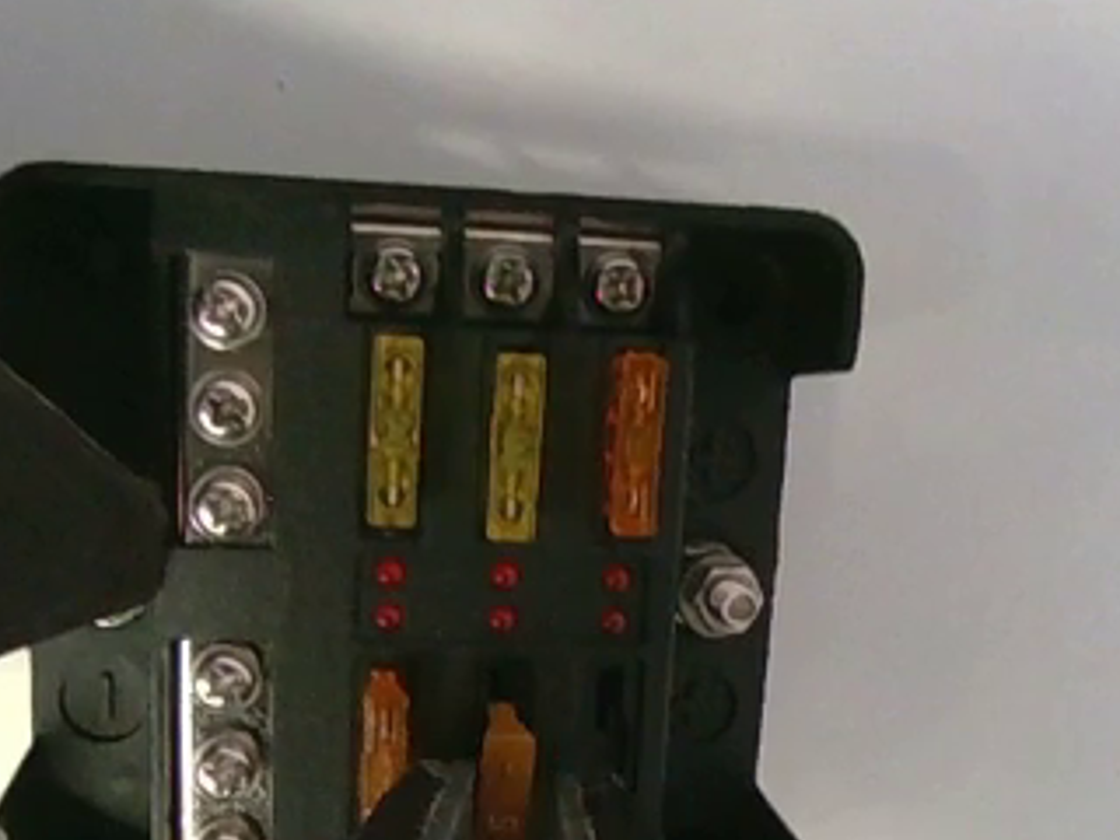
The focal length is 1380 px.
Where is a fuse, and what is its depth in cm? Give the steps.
Position in the image: (638, 372)
Edges: (628, 538), (639, 352)
Apparent size = √((639 - 628)² + (538 - 352)²) = 186 px
Actual size ≈ 1.9 cm
Depth = focal length × actual size / apparent size = 1380 × 1.9 / 186 = 14.1 cm
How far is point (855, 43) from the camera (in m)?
0.169
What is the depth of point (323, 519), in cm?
14.3
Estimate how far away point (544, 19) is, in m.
0.163
